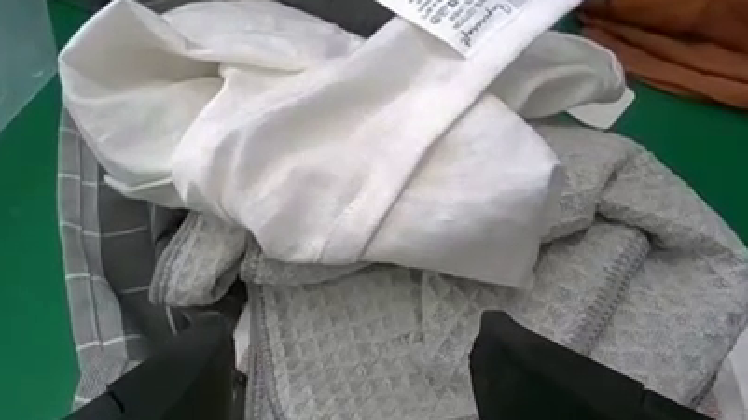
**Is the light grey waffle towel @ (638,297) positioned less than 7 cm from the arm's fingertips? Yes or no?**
No.

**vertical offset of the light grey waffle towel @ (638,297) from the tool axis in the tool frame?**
Down: 2.5 cm.

